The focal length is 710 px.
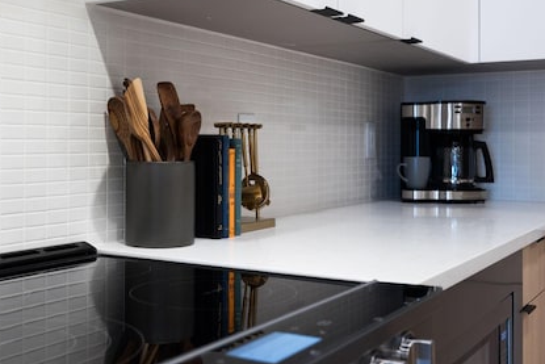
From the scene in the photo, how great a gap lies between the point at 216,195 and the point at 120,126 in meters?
0.25

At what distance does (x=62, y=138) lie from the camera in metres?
1.30

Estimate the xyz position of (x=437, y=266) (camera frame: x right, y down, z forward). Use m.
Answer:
(0.28, 0.14, 1.20)

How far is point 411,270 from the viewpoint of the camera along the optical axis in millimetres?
1174

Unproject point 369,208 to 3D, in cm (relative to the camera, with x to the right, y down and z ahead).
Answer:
(32, 9, 234)

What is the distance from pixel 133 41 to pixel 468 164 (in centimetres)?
147

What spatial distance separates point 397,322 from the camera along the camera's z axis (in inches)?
36.0

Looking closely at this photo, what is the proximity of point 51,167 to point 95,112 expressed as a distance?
0.51ft

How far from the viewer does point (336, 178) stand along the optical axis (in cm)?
235

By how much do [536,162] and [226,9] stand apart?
5.28 ft

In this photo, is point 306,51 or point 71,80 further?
point 306,51

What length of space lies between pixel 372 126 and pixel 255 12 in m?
1.21

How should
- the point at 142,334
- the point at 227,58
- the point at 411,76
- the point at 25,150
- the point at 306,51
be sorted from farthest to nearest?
the point at 411,76, the point at 306,51, the point at 227,58, the point at 25,150, the point at 142,334

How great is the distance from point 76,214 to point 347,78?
1.31 meters

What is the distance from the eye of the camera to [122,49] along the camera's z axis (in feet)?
4.69

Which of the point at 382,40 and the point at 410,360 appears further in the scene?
the point at 382,40

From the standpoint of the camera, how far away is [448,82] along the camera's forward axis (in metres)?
2.78

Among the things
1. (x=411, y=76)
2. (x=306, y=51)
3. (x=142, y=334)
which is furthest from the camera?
(x=411, y=76)

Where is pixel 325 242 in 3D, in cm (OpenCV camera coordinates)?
(11, 13, 150)

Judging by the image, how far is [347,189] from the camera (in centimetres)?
243

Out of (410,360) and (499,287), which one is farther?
(499,287)

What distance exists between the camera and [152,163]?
1.29 m

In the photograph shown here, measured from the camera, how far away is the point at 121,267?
4.01 ft
